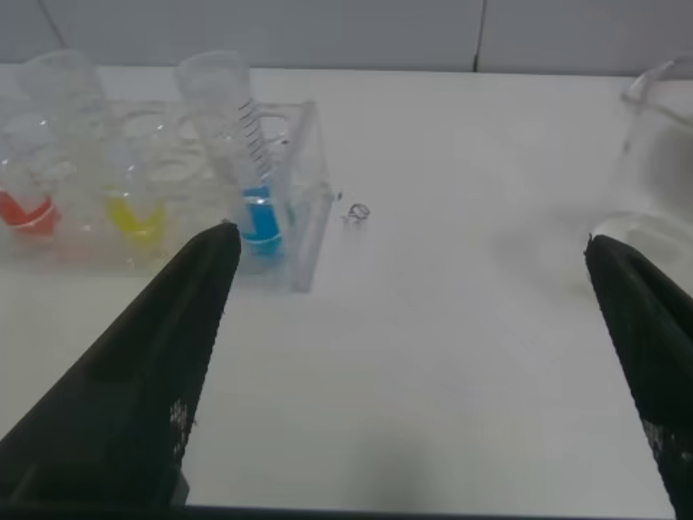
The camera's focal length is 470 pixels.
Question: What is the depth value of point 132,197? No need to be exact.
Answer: approximately 0.25 m

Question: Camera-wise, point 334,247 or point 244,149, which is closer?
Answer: point 244,149

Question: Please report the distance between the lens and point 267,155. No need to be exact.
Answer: approximately 0.23 m

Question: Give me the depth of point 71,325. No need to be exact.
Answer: approximately 0.27 m

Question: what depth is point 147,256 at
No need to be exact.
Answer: approximately 0.29 m

